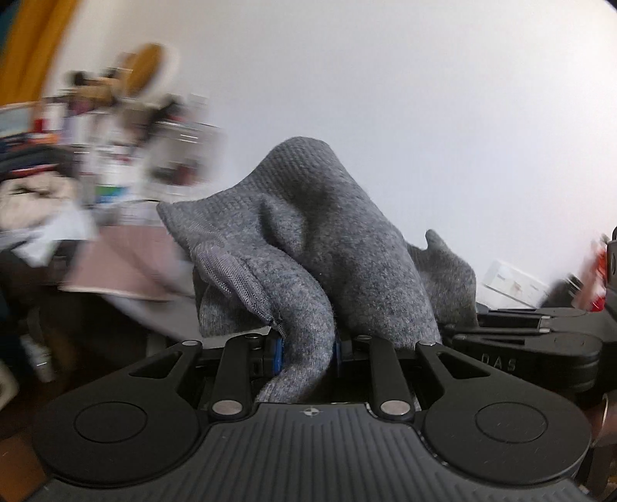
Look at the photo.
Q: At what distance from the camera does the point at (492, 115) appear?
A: approx. 0.590 m
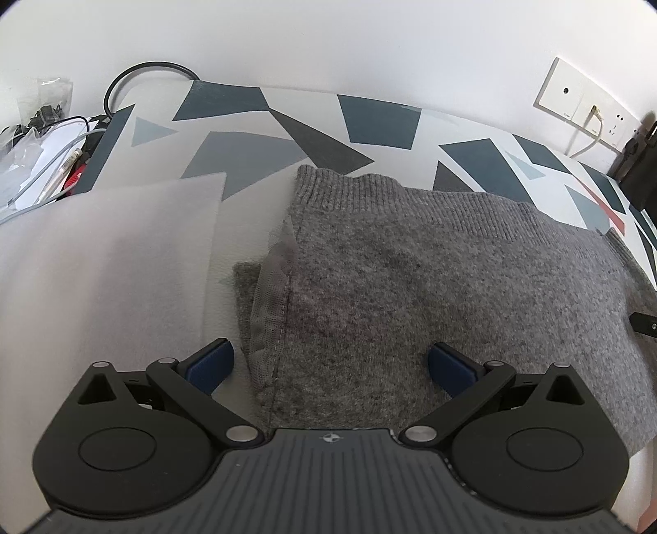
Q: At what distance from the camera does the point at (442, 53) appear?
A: approx. 0.292 m
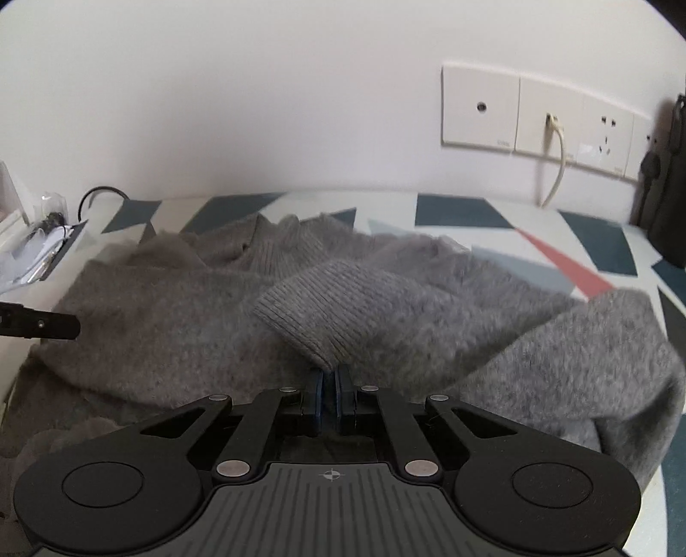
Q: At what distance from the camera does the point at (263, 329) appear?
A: approx. 0.190 m
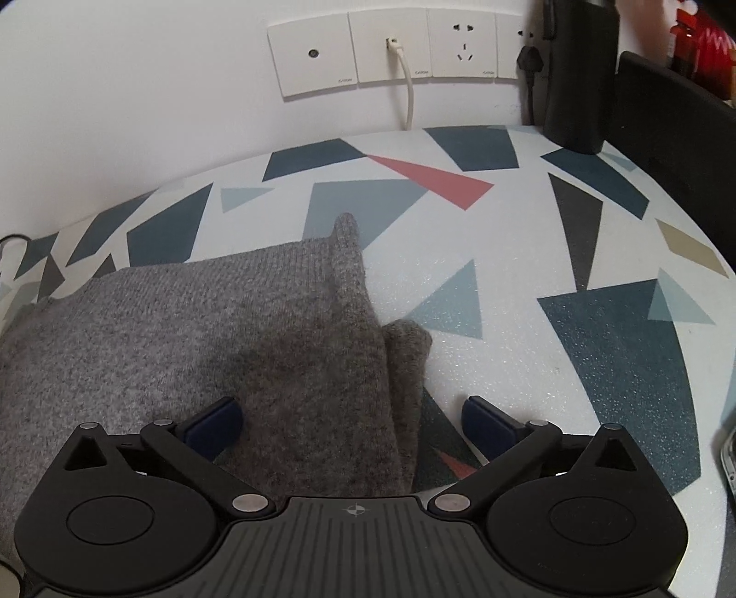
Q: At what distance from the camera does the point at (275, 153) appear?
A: approx. 0.365 m
